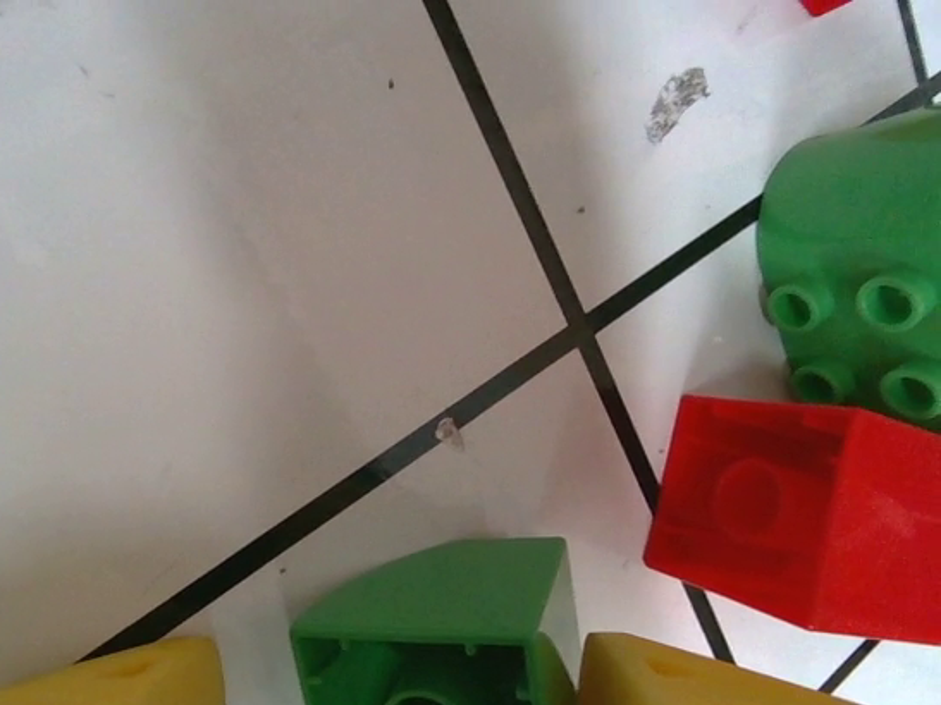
Does the red lego at x=800, y=508 lie within pixel columns 0 to width / 2? no
If every pixel's y were replaced by height minus y, which side would the red lego at x=800, y=508 land on, right or left? right
